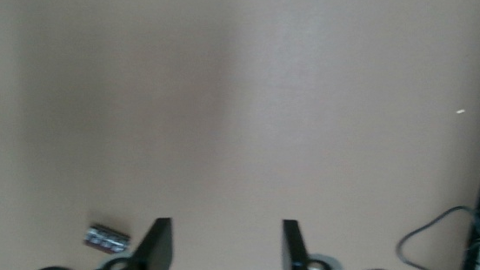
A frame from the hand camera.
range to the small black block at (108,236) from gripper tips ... 16.3 inches.
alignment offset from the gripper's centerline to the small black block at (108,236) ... 8.0 inches left and 6.3 inches down.
